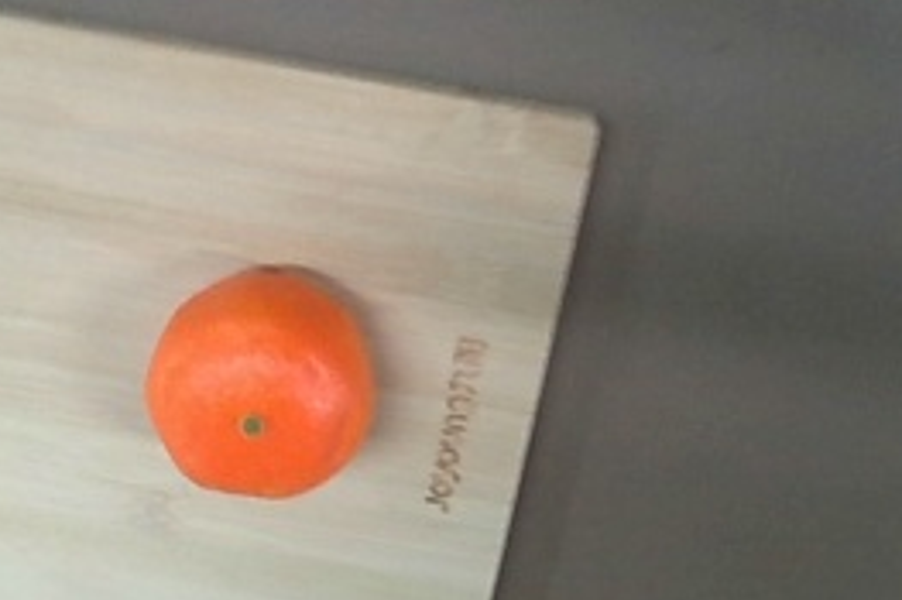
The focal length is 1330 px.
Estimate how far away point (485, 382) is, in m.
0.468
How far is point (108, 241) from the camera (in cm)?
46.2
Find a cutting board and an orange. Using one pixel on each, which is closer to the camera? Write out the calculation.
Cutting board: at (42, 183), depth ≈ 45.7 cm
Orange: at (265, 372), depth ≈ 41.2 cm
Compare the depths: 41.2 < 45.7
Closer to the camera: orange
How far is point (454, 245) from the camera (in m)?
0.453
